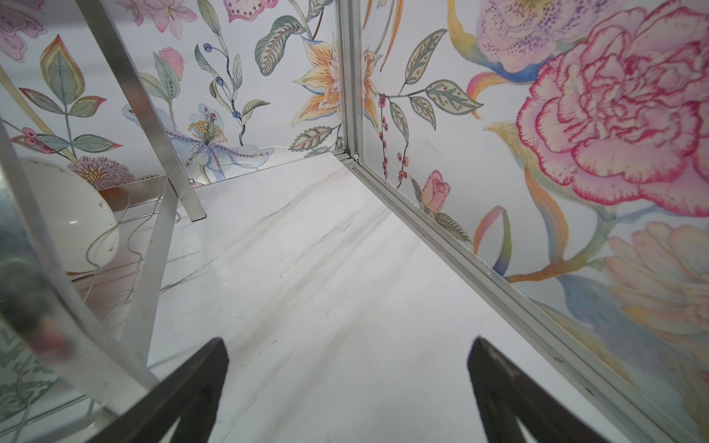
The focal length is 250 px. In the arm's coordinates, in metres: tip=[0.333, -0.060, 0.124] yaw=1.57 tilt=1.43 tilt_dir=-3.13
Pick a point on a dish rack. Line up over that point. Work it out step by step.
Dish rack: at (82, 320)
Going straight down, the gripper lands: below the image
Offset right in the image: about -0.113 m
Offset up in the image: about 0.014 m
Image right, in the arm's axes = (cos(yaw), sin(yaw)) = (cos(1.57), sin(1.57)) = (0.001, 1.000)
Image up, in the arm's axes = (-sin(yaw), cos(yaw)) = (-1.000, 0.001)
Move = offset right * image right + offset up * image up = -0.113 * (0.001, 1.000) + 0.014 * (-1.000, 0.001) = (-0.014, -0.113) m
Target = tip + move = (0.333, -0.060) + (-0.014, -0.113) = (0.319, -0.173) m
Distance to move = sqrt((-0.014)^2 + (-0.113)^2) = 0.114 m
Lined up to begin with (within 0.02 m)? 0.114 >= 0.02, so no
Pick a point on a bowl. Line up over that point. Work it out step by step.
Bowl: at (77, 214)
Going straight down, the gripper lands: below the image
Offset right in the image: about -0.303 m
Offset up in the image: about 0.178 m
Image right, in the arm's axes = (cos(yaw), sin(yaw)) = (cos(1.57), sin(1.57)) = (0.001, 1.000)
Image up, in the arm's axes = (-sin(yaw), cos(yaw)) = (-1.000, 0.001)
Move = offset right * image right + offset up * image up = -0.303 * (0.001, 1.000) + 0.178 * (-1.000, 0.001) = (-0.178, -0.303) m
Target = tip + move = (0.333, -0.060) + (-0.178, -0.303) = (0.155, -0.363) m
Distance to move = sqrt((-0.178)^2 + (-0.303)^2) = 0.351 m
Lined up to begin with (within 0.02 m)? 0.351 >= 0.02, so no
